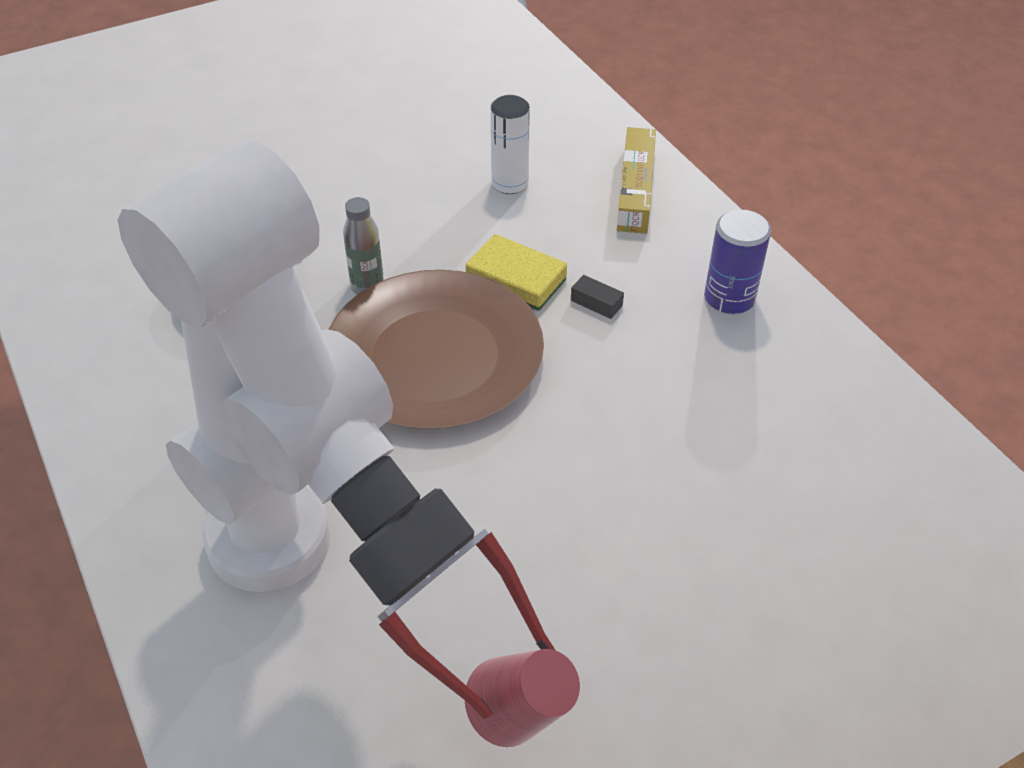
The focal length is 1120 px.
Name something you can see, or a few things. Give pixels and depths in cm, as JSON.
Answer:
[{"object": "cup", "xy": [522, 695], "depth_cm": 88.2}, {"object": "box", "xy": [636, 181], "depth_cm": 153.7}]

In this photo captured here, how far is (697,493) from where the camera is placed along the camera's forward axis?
1.233 m

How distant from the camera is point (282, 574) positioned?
44.47 inches

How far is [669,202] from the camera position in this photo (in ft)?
5.152

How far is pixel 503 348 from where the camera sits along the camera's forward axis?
1371 mm

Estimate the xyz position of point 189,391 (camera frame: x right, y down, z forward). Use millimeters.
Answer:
(-384, 9, 1332)

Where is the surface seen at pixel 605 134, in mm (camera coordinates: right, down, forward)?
(140, -374, 1678)

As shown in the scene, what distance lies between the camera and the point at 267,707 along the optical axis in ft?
3.490

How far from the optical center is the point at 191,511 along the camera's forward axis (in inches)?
47.86

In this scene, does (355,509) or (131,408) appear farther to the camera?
(131,408)

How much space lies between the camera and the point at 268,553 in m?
1.138

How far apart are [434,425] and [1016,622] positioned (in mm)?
642

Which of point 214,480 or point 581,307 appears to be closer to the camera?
point 214,480

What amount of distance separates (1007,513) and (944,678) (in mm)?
228

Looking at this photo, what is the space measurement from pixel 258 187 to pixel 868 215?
7.384 ft

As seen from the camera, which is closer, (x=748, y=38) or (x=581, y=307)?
(x=581, y=307)

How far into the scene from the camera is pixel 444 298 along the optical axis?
1427mm

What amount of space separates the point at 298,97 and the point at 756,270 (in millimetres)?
795
